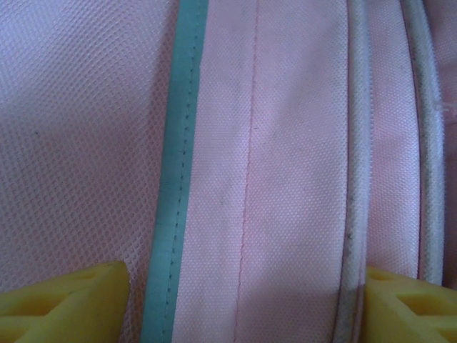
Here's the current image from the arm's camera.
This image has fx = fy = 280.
1. Which way should the end effector shift to line up with the teal strip at (176,179), left or right?
left
2. I need the approach-axis distance from the fingertips to the teal strip at (176,179). Give it in centimetres. Leave out the unit.
0.9
